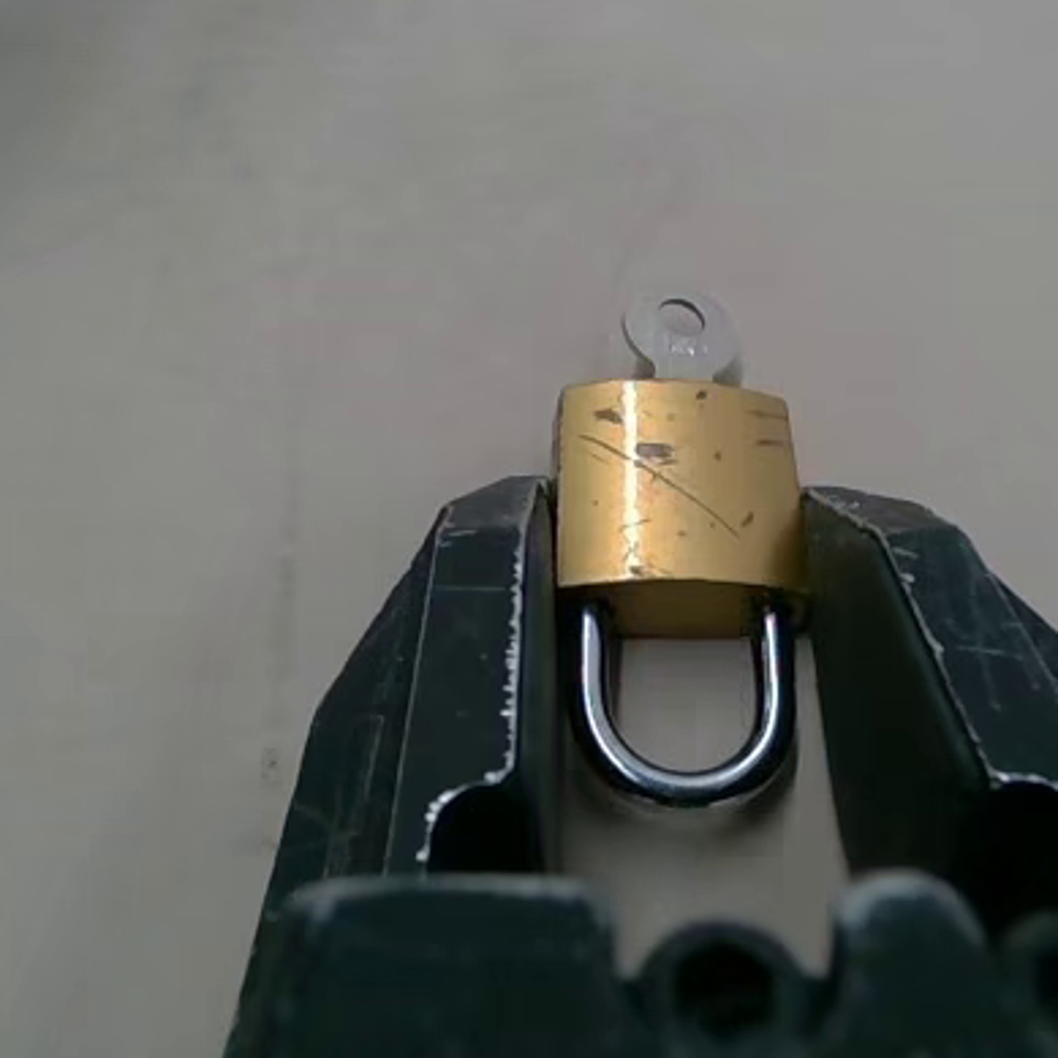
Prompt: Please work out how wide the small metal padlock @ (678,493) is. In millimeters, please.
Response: About 22 millimeters across.

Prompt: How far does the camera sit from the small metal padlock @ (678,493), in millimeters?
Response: 97 millimeters, roughly.

